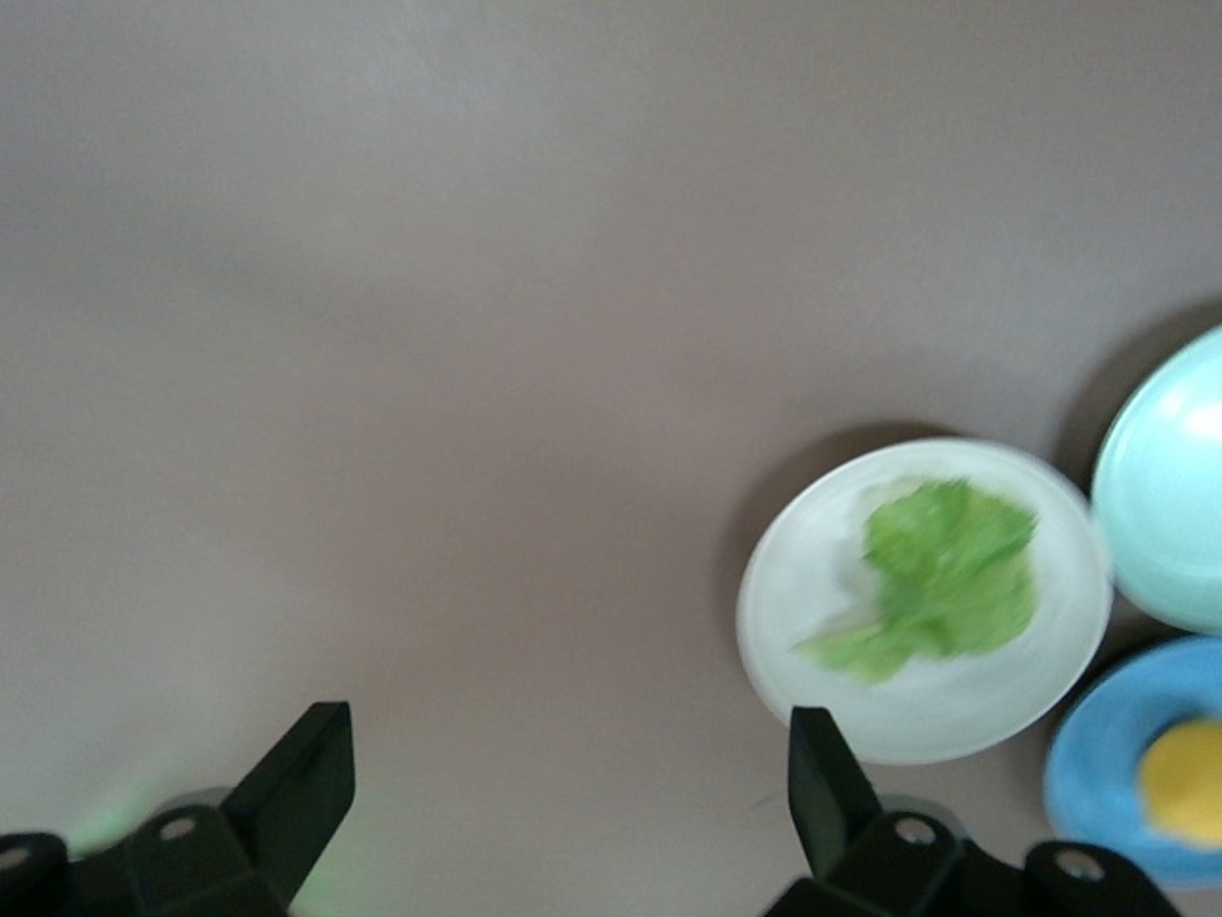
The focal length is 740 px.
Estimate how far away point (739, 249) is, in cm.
43.2
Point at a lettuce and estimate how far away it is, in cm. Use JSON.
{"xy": [940, 572], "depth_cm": 47.0}
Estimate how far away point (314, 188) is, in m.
0.437
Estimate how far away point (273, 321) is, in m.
0.464
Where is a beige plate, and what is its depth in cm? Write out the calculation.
Location: (802, 612)
Opposite edges: (755, 687), (1088, 520)
Size in the image = sqrt((1088 - 755)^2 + (687 - 520)^2) = 373 px
Actual size: about 22.6 cm
Distance from the camera = focal length * actual size / size in the image = 740 * 22.6 / 373 = 44.8 cm
